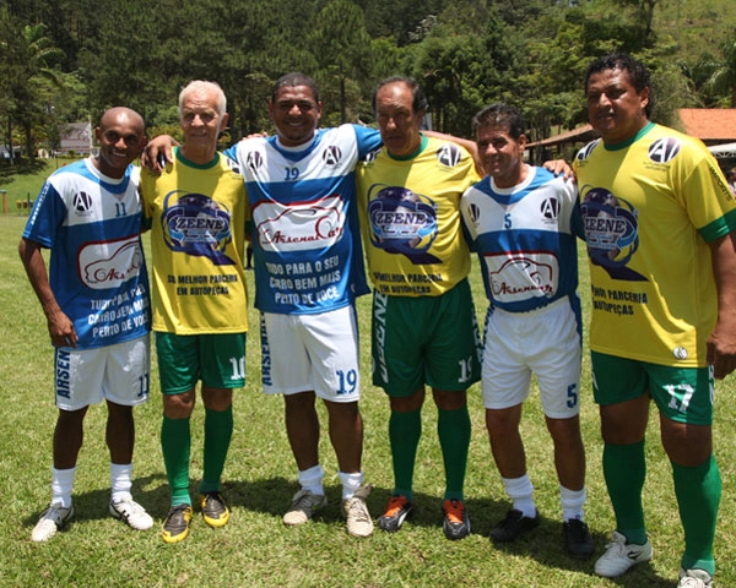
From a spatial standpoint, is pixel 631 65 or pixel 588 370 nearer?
pixel 631 65

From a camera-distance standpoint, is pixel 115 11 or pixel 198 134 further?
pixel 115 11

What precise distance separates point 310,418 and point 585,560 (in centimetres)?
174

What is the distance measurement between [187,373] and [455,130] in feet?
169

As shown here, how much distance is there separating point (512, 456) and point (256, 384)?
363cm

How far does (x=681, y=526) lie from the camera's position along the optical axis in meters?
4.04

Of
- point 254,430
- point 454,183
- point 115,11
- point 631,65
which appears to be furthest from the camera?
point 115,11

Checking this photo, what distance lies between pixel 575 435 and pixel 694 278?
1.04 metres

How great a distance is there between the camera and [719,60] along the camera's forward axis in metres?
51.4

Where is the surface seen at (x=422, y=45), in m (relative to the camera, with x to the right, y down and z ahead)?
(4.52, -20.56, 56.47)

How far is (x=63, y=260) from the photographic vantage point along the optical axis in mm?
3803

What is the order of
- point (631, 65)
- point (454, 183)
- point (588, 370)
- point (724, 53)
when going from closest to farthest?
point (631, 65) < point (454, 183) < point (588, 370) < point (724, 53)

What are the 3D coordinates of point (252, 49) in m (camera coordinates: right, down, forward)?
(-9.23, -19.48, 54.31)

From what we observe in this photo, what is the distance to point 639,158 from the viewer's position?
3.16 meters

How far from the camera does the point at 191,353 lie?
3973 mm

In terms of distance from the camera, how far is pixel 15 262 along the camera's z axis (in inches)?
606

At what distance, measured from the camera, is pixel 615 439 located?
11.4 feet

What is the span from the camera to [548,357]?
3.57 metres

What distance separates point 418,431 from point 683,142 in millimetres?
2147

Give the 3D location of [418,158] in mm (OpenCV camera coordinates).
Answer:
(285, -758, 3816)

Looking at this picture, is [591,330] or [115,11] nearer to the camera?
[591,330]

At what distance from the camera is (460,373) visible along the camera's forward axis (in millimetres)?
3865

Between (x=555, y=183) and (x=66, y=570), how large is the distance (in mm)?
3241
